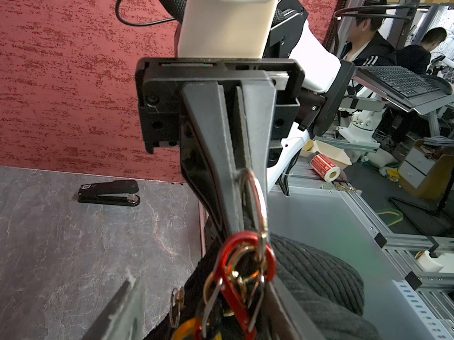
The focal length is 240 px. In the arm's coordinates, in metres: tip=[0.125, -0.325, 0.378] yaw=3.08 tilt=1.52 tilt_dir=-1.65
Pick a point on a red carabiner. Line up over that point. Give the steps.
Red carabiner: at (235, 293)
Going straight down, the gripper lands at: (202, 286)
Gap right in the picture ≈ 0.011 m
Gap up in the picture ≈ -0.006 m
Picture right, in the arm's axes = (cos(yaw), sin(yaw)) = (cos(3.08), sin(3.08)) = (-0.998, 0.062)
Picture up, in the arm's axes = (-sin(yaw), cos(yaw)) = (-0.062, -0.998)
Move = gap right × picture right + gap up × picture up = 0.011 × (-0.998, 0.062) + (-0.006) × (-0.062, -0.998) = (-0.011, 0.007) m
Goal = tip + move = (0.125, -0.325) + (-0.011, 0.007) = (0.114, -0.318) m
Length of the move = √((-0.011)² + 0.007²) = 0.013 m
Lined up to begin with (within 0.02 m)? 0.013 < 0.02, so yes
